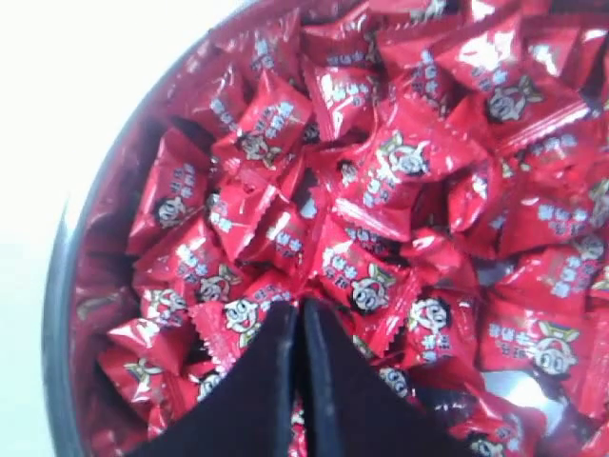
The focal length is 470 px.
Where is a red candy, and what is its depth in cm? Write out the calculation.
Pixel: (176, 185)
Endpoints: (145, 189), (200, 207)
Size in the image = √((200 − 145)² + (207 − 189)²) = 58 px
Real size ≈ 2.0 cm
Distance from the camera = focal length × real size ÷ size in the image = 470 × 2.0 ÷ 58 = 16.2 cm
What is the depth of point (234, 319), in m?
0.158
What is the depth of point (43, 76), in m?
0.222
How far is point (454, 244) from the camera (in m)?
0.141
